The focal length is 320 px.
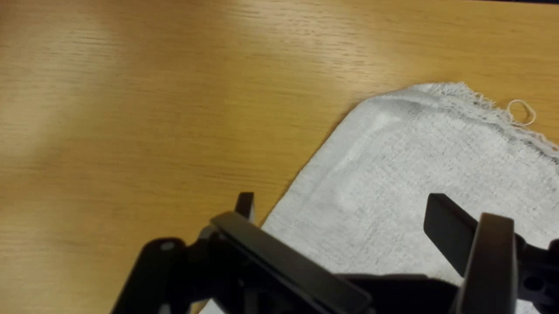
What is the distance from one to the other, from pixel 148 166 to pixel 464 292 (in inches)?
9.05

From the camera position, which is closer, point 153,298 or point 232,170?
point 153,298

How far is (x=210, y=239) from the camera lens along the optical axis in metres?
0.111

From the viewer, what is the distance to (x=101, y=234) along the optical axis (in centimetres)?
25.4

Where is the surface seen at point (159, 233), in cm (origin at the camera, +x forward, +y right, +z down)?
(25.5, -9.7, 6.0)

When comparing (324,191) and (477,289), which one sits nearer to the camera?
(477,289)

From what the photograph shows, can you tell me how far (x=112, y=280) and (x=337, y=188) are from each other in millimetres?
194

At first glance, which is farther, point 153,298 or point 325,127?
point 325,127

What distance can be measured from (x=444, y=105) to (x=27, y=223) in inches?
13.32

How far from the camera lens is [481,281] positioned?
83 mm

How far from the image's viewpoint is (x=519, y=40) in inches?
9.69

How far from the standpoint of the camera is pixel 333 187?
25.3 centimetres

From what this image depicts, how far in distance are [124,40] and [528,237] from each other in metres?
0.353

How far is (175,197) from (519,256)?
0.724ft

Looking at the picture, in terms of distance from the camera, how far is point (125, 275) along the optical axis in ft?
0.841

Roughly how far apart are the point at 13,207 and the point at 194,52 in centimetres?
18.7

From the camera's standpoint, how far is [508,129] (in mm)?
247

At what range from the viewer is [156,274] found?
8.9 centimetres

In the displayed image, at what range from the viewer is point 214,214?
25.5 centimetres

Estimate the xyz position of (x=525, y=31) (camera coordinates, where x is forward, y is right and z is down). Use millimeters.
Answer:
(246, 187, -98)

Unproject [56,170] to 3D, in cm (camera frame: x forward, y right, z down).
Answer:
(25.1, -17.5, 0.9)
